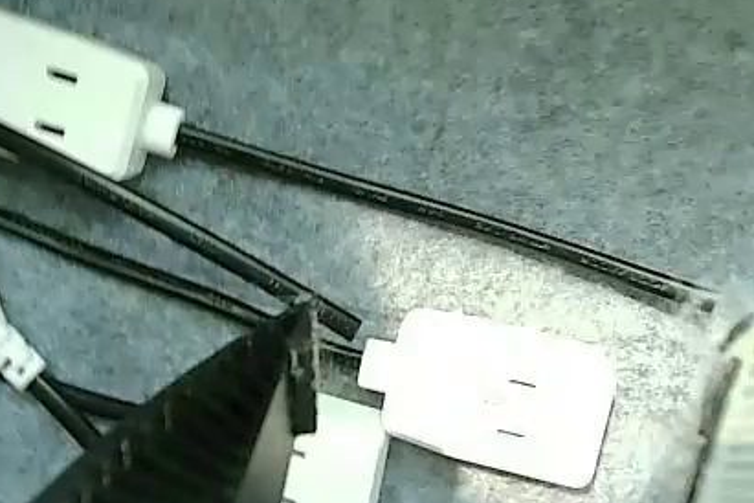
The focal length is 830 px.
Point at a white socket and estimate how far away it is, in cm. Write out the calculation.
Position in the image: (498, 395)
Opposite edges: (361, 358), (608, 424)
Apparent size = sqrt((608 - 361)^2 + (424 - 358)^2) = 256 px
Real size: about 6.2 cm
Depth = focal length * real size / apparent size = 830 * 6.2 / 256 = 20.1 cm
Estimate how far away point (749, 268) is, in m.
0.201
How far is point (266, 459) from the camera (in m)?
0.106
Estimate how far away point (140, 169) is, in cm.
20.2
